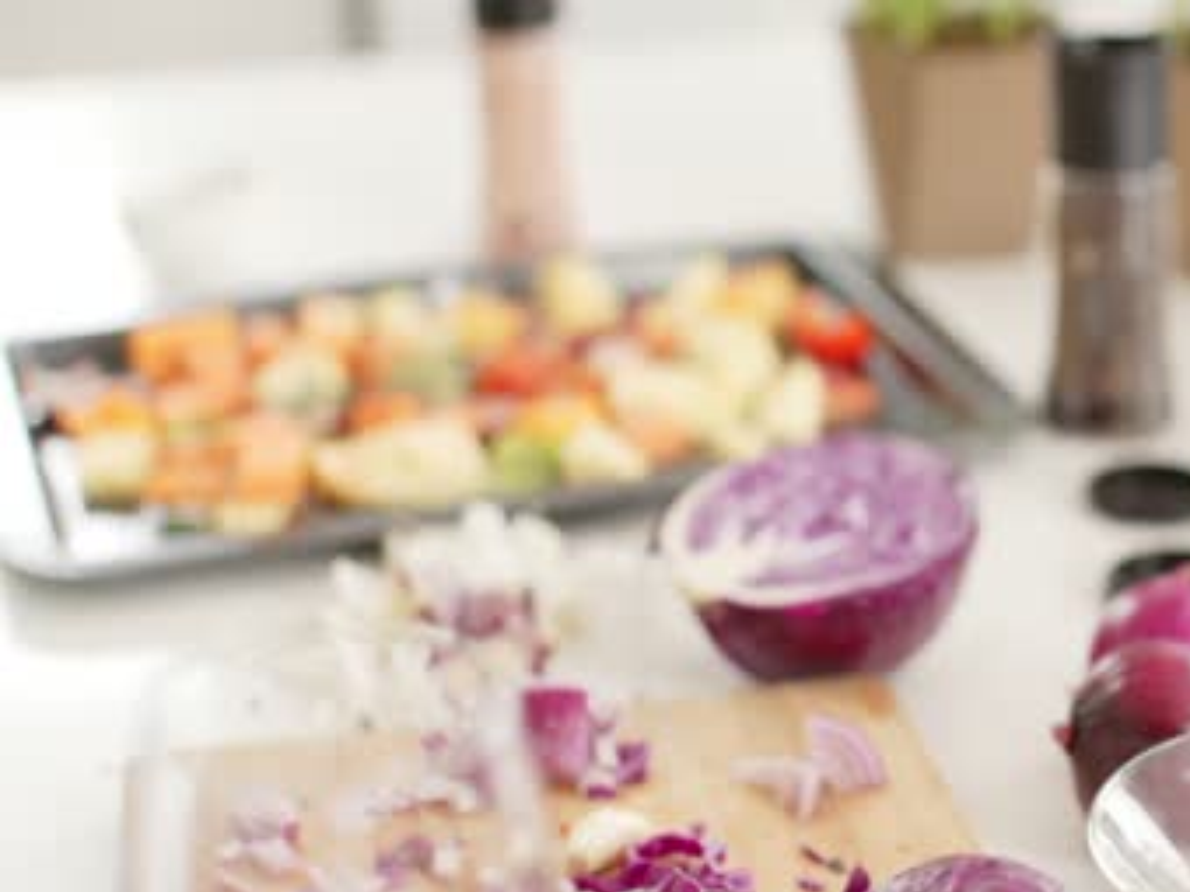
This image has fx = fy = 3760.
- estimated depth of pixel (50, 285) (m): 1.95
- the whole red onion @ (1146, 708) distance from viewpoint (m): 1.37
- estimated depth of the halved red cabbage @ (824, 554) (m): 1.50
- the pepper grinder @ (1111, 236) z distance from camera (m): 1.70
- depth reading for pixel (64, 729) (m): 1.51
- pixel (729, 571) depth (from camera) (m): 1.50
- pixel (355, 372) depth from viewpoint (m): 1.77
